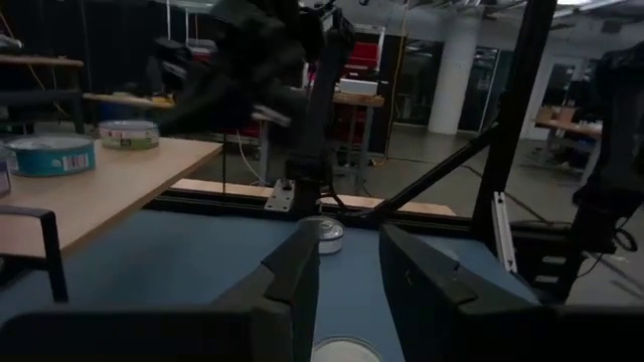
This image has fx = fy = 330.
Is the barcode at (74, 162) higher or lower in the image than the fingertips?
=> higher
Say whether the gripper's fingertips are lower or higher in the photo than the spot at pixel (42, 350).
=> higher
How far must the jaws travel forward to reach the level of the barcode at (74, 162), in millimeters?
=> roughly 269 mm
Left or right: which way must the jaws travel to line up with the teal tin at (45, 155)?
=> left
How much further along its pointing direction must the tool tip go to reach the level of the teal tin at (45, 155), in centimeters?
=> roughly 25.0 cm
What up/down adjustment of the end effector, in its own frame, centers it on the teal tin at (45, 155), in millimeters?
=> down 37 mm
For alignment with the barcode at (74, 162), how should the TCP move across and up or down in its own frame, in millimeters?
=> left 305 mm; down 51 mm
